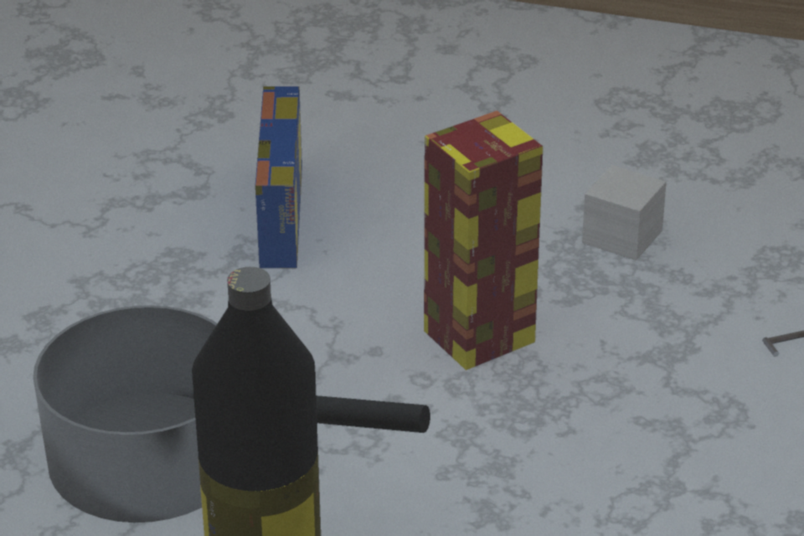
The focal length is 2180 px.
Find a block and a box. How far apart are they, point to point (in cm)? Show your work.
Block: pixel (623, 212), depth: about 203.9 cm
Box: pixel (481, 238), depth: about 185.2 cm
Offset across the image: about 14.2 cm
Depth offset = 203.9 - 185.2 = 18.7 cm
Distance = sqrt(offset across the image^2 + depth offset^2) = sqrt(14.2^2 + 18.7^2) = 23.5 cm
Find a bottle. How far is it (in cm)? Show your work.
Position in the image: (256, 420)
Edge pixels: (194, 404), (316, 400)
Size in the image = sqrt((316 - 194)^2 + (404 - 400)^2) = 122 px
Physical size: about 8.6 cm
Depth = focal length * physical size / size in the image = 2180 * 8.6 / 122 = 153.7 cm
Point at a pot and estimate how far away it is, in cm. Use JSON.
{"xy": [146, 393], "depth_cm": 189.6}
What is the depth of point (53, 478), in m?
1.796
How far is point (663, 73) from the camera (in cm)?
234.3
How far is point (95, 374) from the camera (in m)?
1.866
